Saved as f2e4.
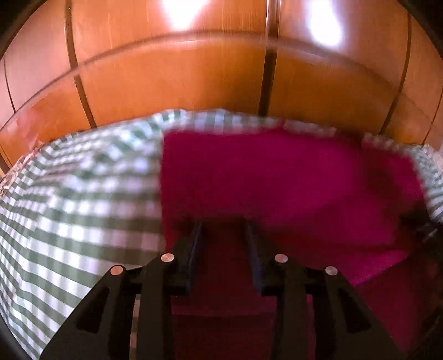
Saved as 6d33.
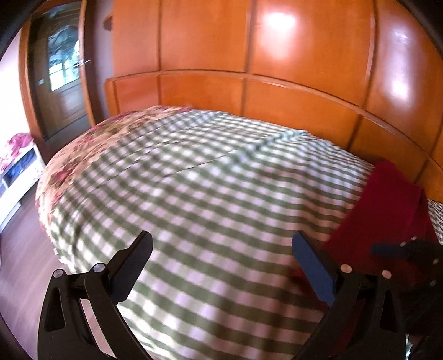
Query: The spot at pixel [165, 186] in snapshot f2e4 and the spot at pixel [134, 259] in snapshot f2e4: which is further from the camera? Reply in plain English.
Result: Comparing how far the spot at pixel [165, 186] in snapshot f2e4 and the spot at pixel [134, 259] in snapshot f2e4 are from the camera, the farther is the spot at pixel [165, 186] in snapshot f2e4.
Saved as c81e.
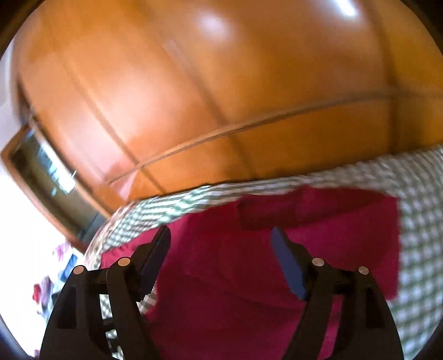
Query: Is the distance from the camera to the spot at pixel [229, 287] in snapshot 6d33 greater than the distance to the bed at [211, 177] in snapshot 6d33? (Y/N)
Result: N.
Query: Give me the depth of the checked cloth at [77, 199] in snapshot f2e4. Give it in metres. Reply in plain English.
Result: From where the picture was taken, the checked cloth at [77, 199] in snapshot f2e4 is about 0.154 m away.
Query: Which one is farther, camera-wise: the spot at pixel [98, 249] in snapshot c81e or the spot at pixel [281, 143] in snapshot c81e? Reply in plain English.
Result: Between the spot at pixel [281, 143] in snapshot c81e and the spot at pixel [98, 249] in snapshot c81e, the one that lies farther from the camera is the spot at pixel [98, 249] in snapshot c81e.
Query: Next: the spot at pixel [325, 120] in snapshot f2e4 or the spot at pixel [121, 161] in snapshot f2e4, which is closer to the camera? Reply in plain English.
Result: Of the spot at pixel [325, 120] in snapshot f2e4 and the spot at pixel [121, 161] in snapshot f2e4, the lower depth value goes to the spot at pixel [121, 161] in snapshot f2e4.
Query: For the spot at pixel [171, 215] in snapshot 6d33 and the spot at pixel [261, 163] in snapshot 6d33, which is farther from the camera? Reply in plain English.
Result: Looking at the spot at pixel [171, 215] in snapshot 6d33 and the spot at pixel [261, 163] in snapshot 6d33, the one further back is the spot at pixel [261, 163] in snapshot 6d33.
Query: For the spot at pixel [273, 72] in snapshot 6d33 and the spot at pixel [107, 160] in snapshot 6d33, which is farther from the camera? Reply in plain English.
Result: Depth comparison of the spot at pixel [273, 72] in snapshot 6d33 and the spot at pixel [107, 160] in snapshot 6d33: the farther is the spot at pixel [273, 72] in snapshot 6d33.
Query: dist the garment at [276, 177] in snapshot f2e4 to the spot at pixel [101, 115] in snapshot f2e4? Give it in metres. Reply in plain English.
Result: Measured in 3D, the distance from the garment at [276, 177] in snapshot f2e4 to the spot at pixel [101, 115] in snapshot f2e4 is 0.382 m.
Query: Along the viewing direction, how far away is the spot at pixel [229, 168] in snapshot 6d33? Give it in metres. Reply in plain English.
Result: Looking through the camera, the spot at pixel [229, 168] in snapshot 6d33 is about 0.271 m away.
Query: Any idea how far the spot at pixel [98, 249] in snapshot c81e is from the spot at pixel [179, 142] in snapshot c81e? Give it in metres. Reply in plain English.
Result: Taking depth into account, the spot at pixel [98, 249] in snapshot c81e and the spot at pixel [179, 142] in snapshot c81e are 0.598 m apart.
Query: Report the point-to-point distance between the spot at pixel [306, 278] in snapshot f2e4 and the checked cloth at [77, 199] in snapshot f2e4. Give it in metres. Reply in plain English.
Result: Taking depth into account, the spot at pixel [306, 278] in snapshot f2e4 and the checked cloth at [77, 199] in snapshot f2e4 are 0.234 m apart.
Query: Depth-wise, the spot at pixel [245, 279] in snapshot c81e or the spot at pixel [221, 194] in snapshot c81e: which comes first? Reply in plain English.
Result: Of the spot at pixel [221, 194] in snapshot c81e and the spot at pixel [245, 279] in snapshot c81e, the one nearer the lens is the spot at pixel [245, 279] in snapshot c81e.
